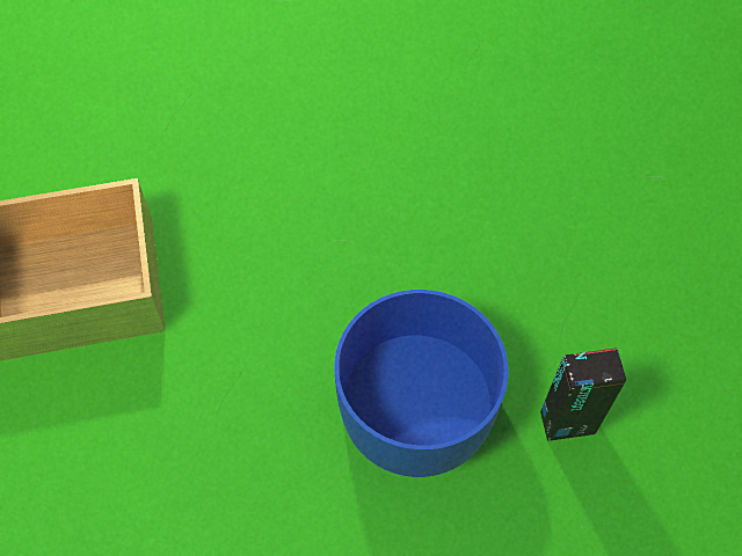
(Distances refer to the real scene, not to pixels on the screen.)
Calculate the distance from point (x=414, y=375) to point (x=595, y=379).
Roughly 17.7 cm

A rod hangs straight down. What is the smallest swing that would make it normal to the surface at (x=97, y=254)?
Roughly 0 deg

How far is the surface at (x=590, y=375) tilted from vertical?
Roughly 90 deg

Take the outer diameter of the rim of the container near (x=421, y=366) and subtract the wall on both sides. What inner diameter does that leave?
Roughly 12.9 cm

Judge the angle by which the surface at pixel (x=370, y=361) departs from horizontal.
Roughly 1 deg

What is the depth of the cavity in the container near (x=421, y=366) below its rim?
Roughly 7.4 cm

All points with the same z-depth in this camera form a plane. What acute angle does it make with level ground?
Roughly 28 deg

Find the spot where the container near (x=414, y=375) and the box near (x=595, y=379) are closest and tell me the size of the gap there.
Roughly 3.6 cm

